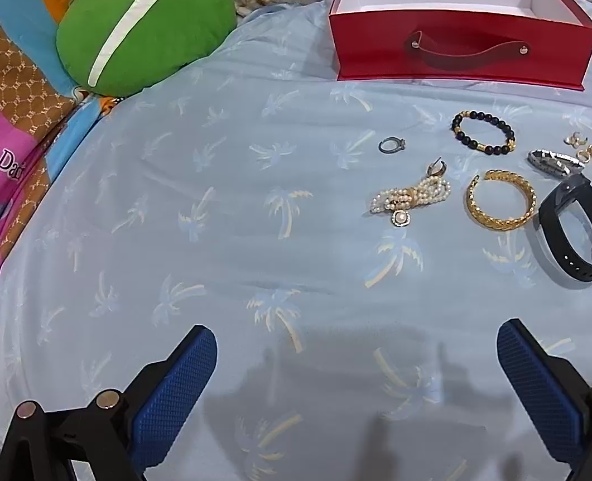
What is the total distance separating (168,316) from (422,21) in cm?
37.8

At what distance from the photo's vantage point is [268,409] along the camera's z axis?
197 millimetres

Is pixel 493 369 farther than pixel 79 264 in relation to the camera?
No

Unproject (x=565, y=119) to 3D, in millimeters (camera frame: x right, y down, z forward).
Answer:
(285, -131, 268)

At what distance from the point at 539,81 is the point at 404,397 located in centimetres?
39.4

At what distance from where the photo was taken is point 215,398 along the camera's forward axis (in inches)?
8.21

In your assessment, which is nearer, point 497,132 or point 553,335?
point 553,335

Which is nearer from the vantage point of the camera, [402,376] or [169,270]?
[402,376]

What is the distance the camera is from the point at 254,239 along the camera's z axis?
276mm

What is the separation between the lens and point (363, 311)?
218mm

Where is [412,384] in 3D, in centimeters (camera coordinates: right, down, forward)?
(6.6, 8.7, 18.3)

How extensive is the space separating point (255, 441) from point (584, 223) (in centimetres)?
29.0

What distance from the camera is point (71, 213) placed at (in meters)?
0.38

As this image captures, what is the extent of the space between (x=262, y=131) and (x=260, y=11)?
1.413 feet

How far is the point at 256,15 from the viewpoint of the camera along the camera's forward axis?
0.61 meters

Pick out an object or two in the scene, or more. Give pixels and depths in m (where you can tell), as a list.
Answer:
- empty red box [460,46]: 0.310 m
- ring [390,145]
- blue palm-print sheet [187,253]: 0.287 m

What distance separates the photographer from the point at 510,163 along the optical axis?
0.836ft

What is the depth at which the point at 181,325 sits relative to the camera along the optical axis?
9.70 inches
